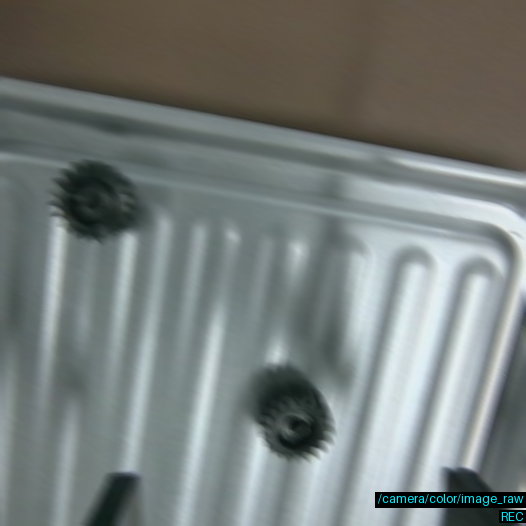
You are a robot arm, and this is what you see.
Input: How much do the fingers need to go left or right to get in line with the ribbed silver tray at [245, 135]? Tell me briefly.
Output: For the ribbed silver tray at [245, 135]: 1.2 centimeters left.
